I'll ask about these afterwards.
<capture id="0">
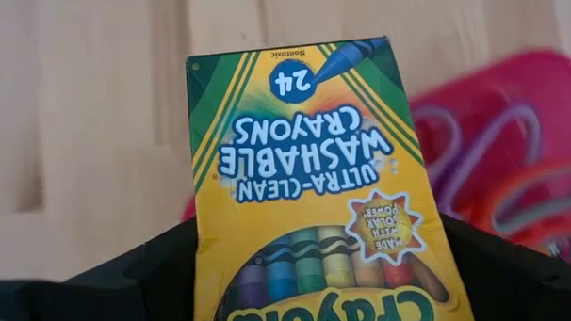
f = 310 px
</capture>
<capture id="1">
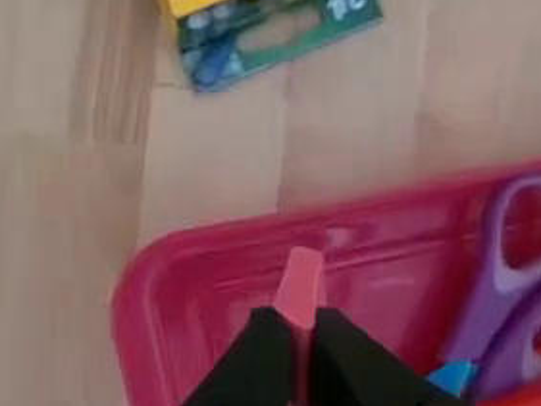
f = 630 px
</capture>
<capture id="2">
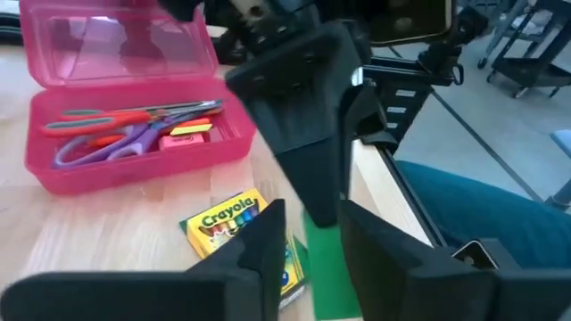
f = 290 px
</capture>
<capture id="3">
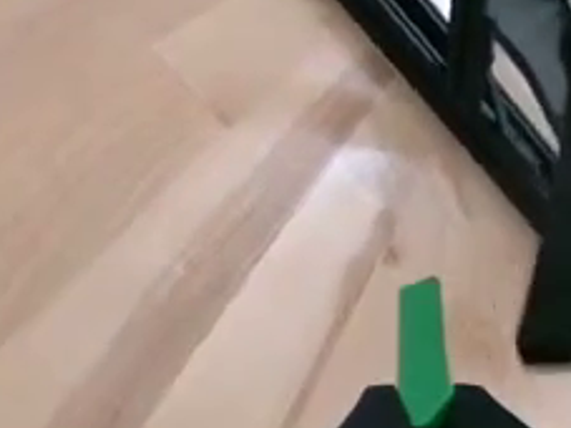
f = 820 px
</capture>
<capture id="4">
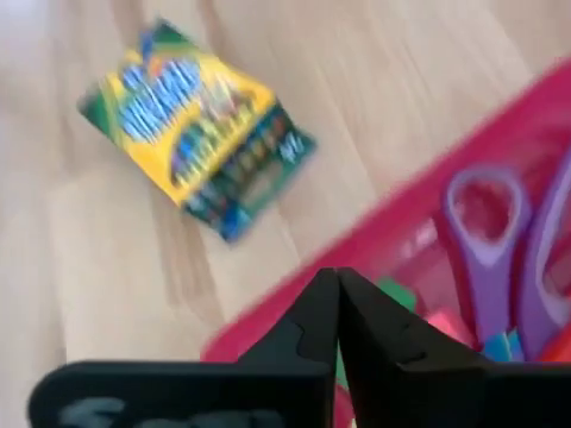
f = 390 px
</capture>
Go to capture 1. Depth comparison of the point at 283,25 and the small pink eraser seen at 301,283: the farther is the point at 283,25.
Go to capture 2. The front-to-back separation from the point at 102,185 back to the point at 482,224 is 31 cm.
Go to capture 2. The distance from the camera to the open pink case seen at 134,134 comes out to 32 cm.
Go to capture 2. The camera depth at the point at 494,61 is 302 cm.
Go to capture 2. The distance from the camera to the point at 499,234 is 58 cm.
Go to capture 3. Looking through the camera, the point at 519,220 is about 52 cm away.
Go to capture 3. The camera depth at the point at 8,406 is 23 cm.
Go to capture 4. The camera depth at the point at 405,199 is 16 cm.
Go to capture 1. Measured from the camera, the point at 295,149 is 22 cm away.
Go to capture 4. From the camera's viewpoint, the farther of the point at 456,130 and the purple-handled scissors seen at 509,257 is the point at 456,130.
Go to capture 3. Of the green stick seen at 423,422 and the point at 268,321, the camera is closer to the green stick seen at 423,422.
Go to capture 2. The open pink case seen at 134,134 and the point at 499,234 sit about 68 cm from each other.
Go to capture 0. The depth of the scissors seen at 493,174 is 17 cm.
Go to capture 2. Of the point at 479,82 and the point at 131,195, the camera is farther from the point at 479,82.
